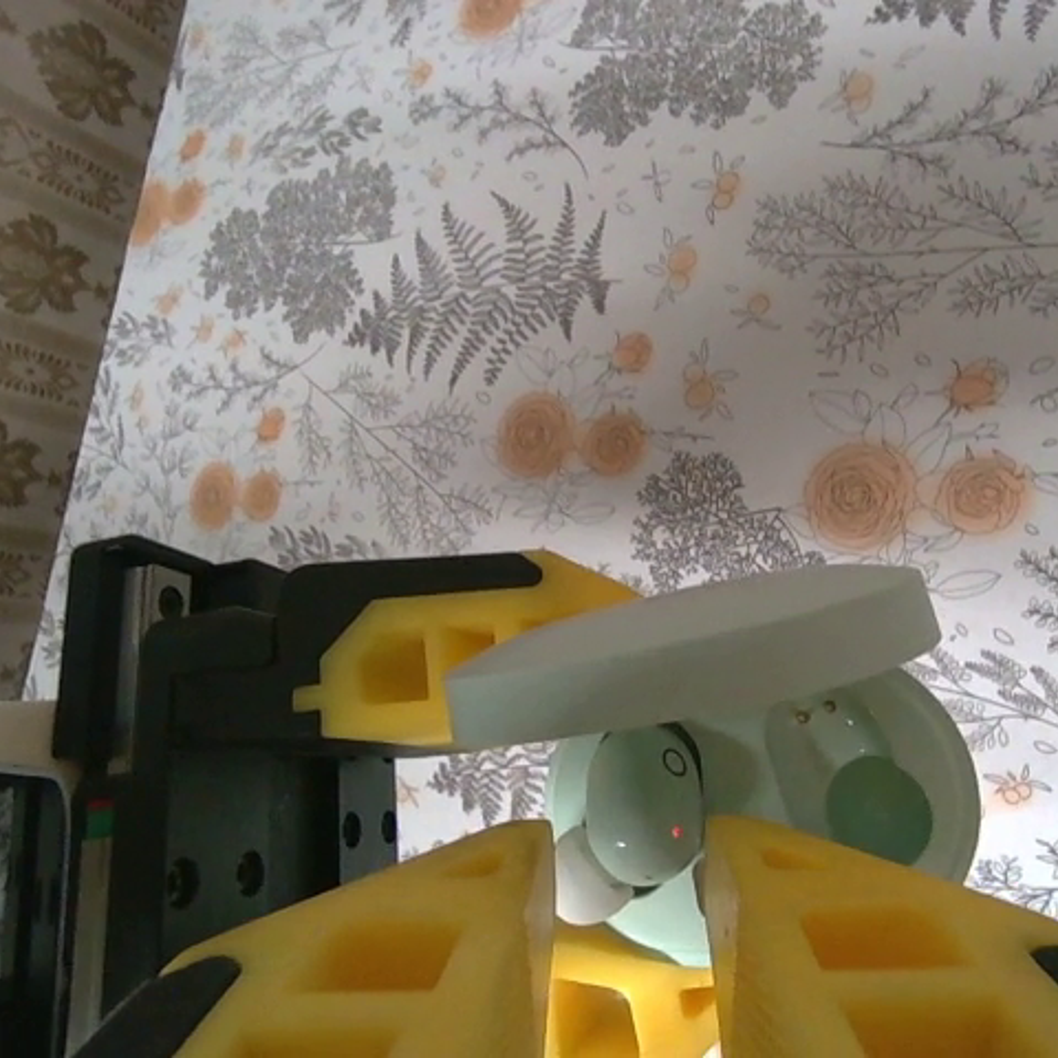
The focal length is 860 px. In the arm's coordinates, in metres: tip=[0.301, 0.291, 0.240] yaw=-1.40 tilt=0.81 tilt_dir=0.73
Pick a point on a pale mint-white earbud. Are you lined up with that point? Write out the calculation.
Pale mint-white earbud: at (644, 816)
Spot straight below the gripper: (690, 838)
Gap right in the image ≈ -0.006 m
Gap up in the image ≈ 0.002 m
Image right, in the arm's axes = (cos(yaw), sin(yaw)) = (cos(-1.40), sin(-1.40)) = (0.170, -0.985)
Image up, in the arm's axes = (-sin(yaw), cos(yaw)) = (0.985, 0.170)
Move = gap right × image right + gap up × image up = -0.006 × (0.170, -0.985) + 0.002 × (0.985, 0.170) = (0.001, 0.006) m
Goal = tip + move = (0.301, 0.291) + (0.001, 0.006) = (0.302, 0.297) m
Length of the move = √(0.001² + 0.006²) = 0.006 m
Lined up (within 0.02 m)? 0.006 < 0.02, so yes
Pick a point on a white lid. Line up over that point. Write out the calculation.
White lid: at (761, 640)
Spot straight below the gripper: (690, 838)
Gap right in the image ≈ 0.017 m
Gap up in the image ≈ 0.021 m
Image right, in the arm's axes = (cos(yaw), sin(yaw)) = (cos(-1.40), sin(-1.40)) = (0.170, -0.985)
Image up, in the arm's axes = (-sin(yaw), cos(yaw)) = (0.985, 0.170)
Move = gap right × image right + gap up × image up = 0.017 × (0.170, -0.985) + 0.021 × (0.985, 0.170) = (0.024, -0.013) m
Goal = tip + move = (0.301, 0.291) + (0.024, -0.013) = (0.325, 0.278) m
Length of the move = √(0.024² + (-0.013)²) = 0.027 m
Already lined up (within 0.02 m)? 0.027 ≥ 0.02, so no
